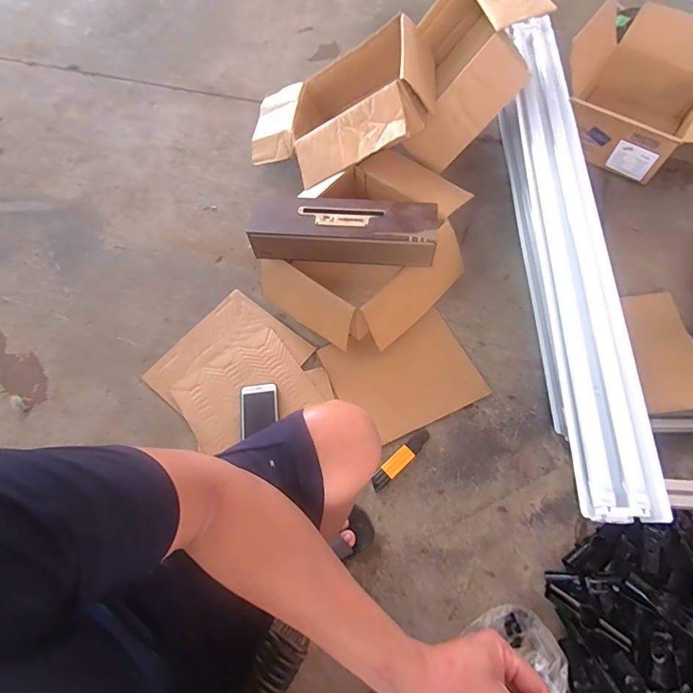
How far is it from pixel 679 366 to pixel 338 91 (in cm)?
105.4

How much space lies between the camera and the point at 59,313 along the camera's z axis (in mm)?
1048

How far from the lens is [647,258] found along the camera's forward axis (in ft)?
3.435

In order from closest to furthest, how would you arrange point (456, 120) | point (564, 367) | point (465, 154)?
1. point (564, 367)
2. point (456, 120)
3. point (465, 154)

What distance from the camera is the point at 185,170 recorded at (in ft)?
3.928

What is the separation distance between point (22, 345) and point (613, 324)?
129.3 cm

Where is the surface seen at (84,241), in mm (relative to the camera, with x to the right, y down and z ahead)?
(-716, -288, 1137)

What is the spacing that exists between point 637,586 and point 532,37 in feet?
4.271

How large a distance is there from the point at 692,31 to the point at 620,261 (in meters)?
0.727

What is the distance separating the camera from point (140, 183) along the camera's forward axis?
1.189 meters

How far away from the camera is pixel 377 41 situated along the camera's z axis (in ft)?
3.484

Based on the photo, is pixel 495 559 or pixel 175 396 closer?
pixel 495 559

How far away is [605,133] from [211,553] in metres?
1.324

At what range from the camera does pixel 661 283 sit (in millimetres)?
1011

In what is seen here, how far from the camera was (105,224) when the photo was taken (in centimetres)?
115.1

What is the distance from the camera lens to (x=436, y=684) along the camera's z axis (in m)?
0.344

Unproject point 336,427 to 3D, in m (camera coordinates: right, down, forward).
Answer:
(-0.011, 0.086, 0.441)

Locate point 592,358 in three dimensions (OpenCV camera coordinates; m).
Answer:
(0.426, 0.021, 0.719)

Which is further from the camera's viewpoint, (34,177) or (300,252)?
(34,177)

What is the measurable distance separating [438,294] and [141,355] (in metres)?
0.708

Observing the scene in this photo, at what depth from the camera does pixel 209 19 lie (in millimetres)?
1538

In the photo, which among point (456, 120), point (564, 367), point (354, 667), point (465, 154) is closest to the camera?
point (354, 667)

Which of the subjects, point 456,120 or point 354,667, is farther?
point 456,120
